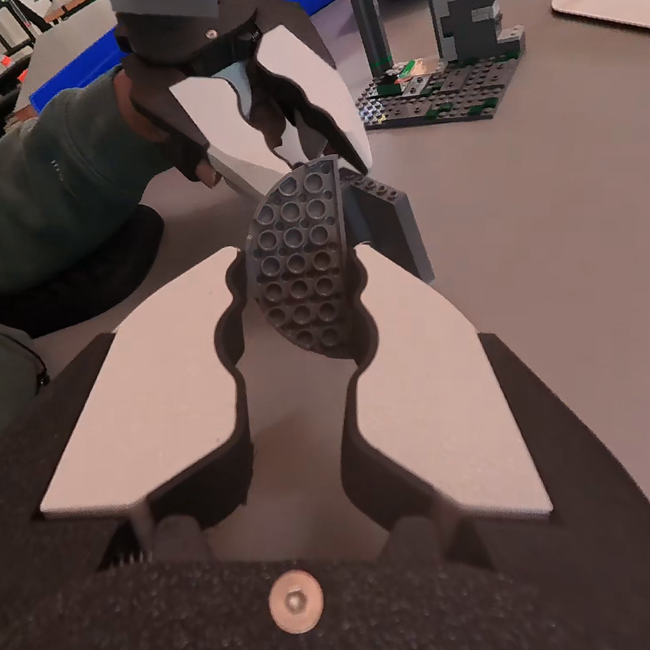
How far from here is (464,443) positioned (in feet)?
0.246

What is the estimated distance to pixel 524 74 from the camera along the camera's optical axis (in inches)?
12.95

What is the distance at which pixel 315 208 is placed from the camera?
13.7 centimetres

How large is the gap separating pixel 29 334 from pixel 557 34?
1.567 feet

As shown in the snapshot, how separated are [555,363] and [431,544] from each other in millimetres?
156

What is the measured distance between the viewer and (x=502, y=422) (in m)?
0.079

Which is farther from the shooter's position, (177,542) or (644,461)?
(644,461)

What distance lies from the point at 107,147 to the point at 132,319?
0.829ft

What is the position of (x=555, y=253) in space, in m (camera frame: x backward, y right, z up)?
(-0.228, 0.111, 0.037)

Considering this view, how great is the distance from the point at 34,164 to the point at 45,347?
13.8 centimetres

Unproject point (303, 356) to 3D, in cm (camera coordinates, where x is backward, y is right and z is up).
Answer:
(-24.6, -1.3, -1.4)

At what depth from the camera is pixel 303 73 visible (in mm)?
216

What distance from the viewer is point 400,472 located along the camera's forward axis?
0.230 ft

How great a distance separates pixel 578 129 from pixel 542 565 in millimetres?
287

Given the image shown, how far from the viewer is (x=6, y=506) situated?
62 mm

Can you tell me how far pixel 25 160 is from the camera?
0.991 feet

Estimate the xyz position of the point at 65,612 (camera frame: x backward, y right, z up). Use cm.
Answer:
(-5.0, -2.8, -3.0)

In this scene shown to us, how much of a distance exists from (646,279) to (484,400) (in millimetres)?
167

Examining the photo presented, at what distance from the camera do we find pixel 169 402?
3.07 inches
